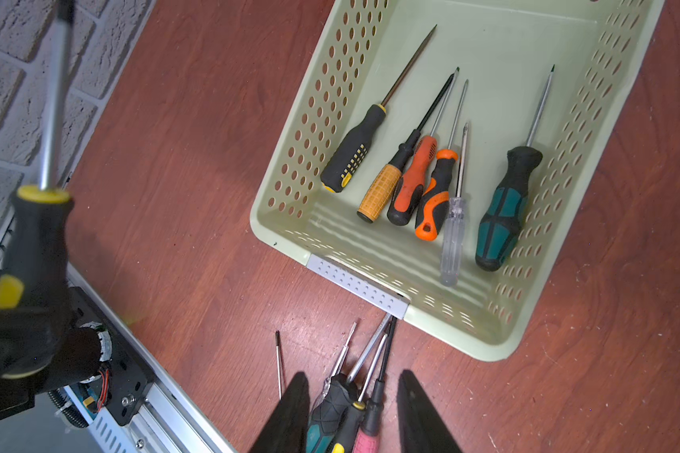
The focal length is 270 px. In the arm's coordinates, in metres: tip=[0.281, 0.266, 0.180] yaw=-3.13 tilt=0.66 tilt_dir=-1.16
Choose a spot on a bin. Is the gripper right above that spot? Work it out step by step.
Bin: at (301, 136)
Spot straight below the gripper: (404, 313)
Error right in the image ≈ -0.080 m
Error up in the image ≈ 0.151 m
Image right, in the arm's axes = (cos(yaw), sin(yaw)) = (cos(-3.13), sin(-3.13)) = (-1.000, -0.012)
Image up, in the arm's axes = (-sin(yaw), cos(yaw)) = (0.012, -1.000)
Move = error right × image right + error up × image up = -0.080 × (-1.000, -0.012) + 0.151 × (0.012, -1.000) = (0.082, -0.150) m
Target = tip + move = (0.281, 0.266) + (0.082, -0.150) = (0.363, 0.116) m
Distance to move = √(0.082² + (-0.150)²) = 0.171 m
Lined up (within 0.02 m)? 0.171 ≥ 0.02, so no
